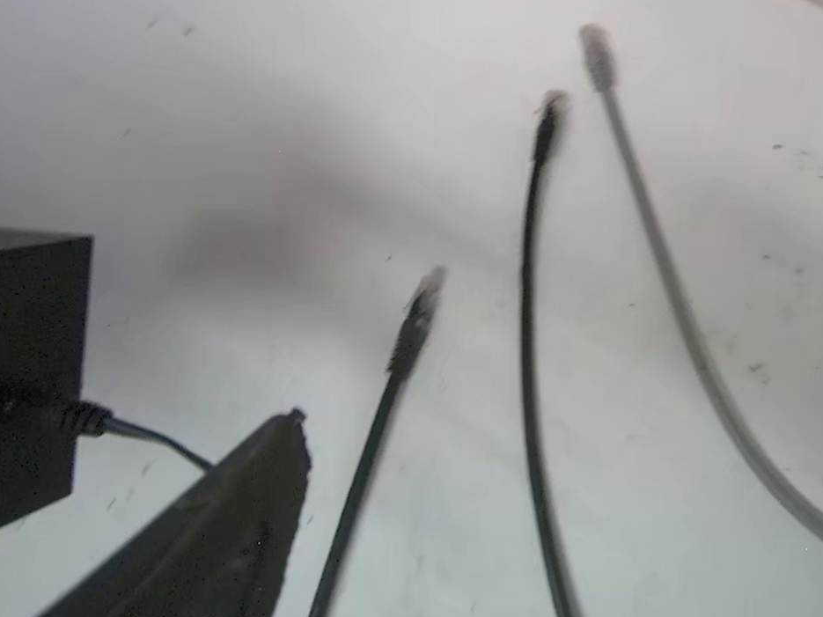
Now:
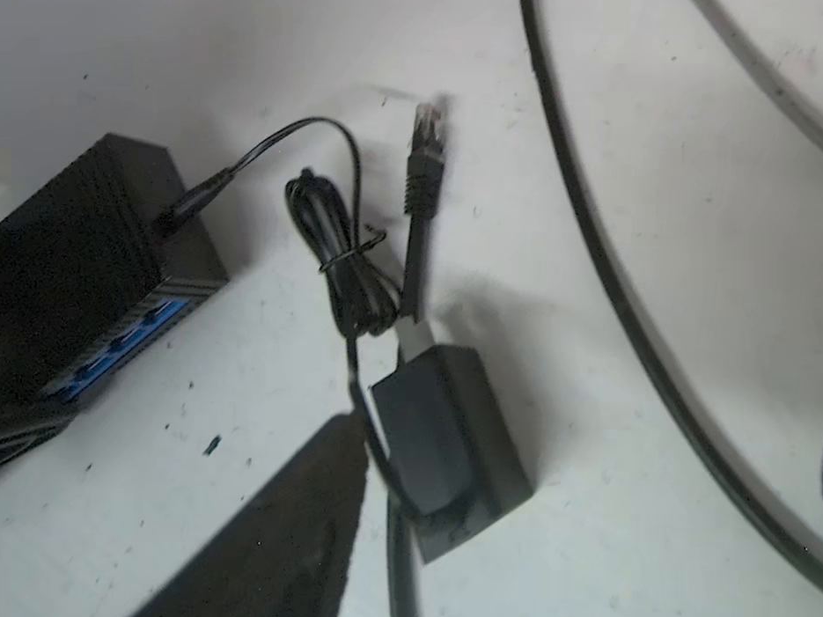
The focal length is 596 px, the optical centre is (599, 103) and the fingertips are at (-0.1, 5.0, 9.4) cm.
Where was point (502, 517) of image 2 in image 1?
out of view
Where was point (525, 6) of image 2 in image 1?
[527, 218]
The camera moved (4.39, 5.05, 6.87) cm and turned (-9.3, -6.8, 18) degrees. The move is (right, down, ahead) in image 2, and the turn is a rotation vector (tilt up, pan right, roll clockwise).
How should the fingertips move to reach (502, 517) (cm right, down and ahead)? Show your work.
In image 1: out of view, so can't triangulate
Estimated depth ≈ 17.4 cm
Right of the camera ≈ -2.9 cm
Down from the camera ≈ 11.4 cm
From the fingertips = (right, down, depth) − fingertips = (-2.9, 11.4, 17.4) − (-0.1, 5.0, 9.4) = (-2.8, 6.4, 8.0) cm
Is that point where the fingertips would close? no
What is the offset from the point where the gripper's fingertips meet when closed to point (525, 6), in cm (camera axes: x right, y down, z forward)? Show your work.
In image 1: (527, 218)
Lens distortion: small, but non-square pixels can throw off triangulation
Estimated depth ≈ 26.0 cm
Right of the camera ≈ -3.2 cm
Down from the camera ≈ -3.9 cm
From the fingertips = (right, down, depth) − fingertips = (-3.2, -3.9, 26.0) − (-0.1, 5.0, 9.4) = (-3.1, -8.9, 16.6) cm
Is that point where the fingertips would close? no
